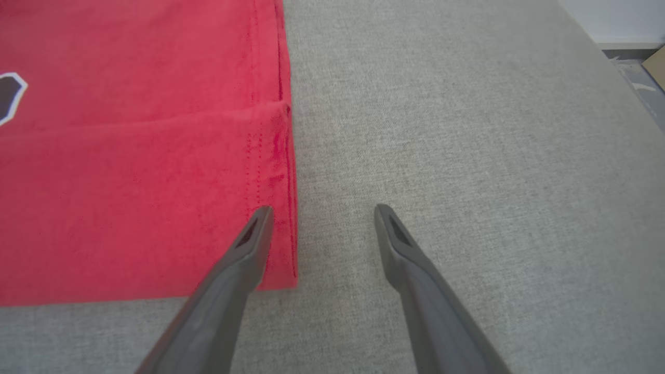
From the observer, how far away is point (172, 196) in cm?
11.6

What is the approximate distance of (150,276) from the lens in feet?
0.355

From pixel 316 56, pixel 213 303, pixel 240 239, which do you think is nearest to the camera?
pixel 213 303

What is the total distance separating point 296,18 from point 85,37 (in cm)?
12.9

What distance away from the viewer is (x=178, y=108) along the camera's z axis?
12.9cm

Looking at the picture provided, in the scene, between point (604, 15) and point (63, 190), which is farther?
point (604, 15)

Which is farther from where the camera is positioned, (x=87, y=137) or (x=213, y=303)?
(x=87, y=137)

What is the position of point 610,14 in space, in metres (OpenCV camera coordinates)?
(0.656, -0.455, 0.550)

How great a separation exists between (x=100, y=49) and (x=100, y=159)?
7.8cm

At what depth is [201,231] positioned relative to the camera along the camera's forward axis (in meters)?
0.114

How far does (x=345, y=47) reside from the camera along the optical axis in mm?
157

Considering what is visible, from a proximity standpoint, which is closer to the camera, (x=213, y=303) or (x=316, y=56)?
(x=213, y=303)

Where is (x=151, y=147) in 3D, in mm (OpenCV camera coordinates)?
(-87, -28, 120)

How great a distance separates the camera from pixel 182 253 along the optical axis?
111mm

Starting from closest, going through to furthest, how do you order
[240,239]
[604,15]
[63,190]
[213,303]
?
[213,303]
[240,239]
[63,190]
[604,15]

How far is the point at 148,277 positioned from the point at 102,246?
2.5cm

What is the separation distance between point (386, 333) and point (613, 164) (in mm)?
174

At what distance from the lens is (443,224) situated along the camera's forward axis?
12.3 cm

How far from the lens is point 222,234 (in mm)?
114

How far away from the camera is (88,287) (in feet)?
0.342

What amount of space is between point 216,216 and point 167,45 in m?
0.113

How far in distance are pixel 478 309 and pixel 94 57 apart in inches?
9.57

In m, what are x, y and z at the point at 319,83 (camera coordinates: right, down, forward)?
(-0.008, -0.069, 0.144)
